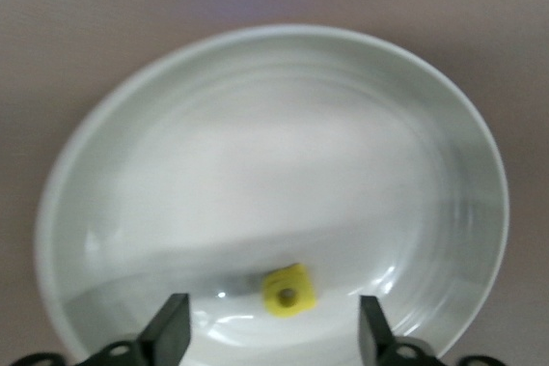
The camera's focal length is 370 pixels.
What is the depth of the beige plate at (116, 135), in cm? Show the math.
Actual size ≈ 18.9 cm
Edges: (38, 215), (507, 215)
Size in pixels = 507 - 38 = 469 px
Depth = focal length * actual size / size in pixels = 370 * 18.9 / 469 = 14.9 cm
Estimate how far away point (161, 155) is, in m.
0.150
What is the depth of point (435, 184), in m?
0.173
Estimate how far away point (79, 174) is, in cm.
13.6
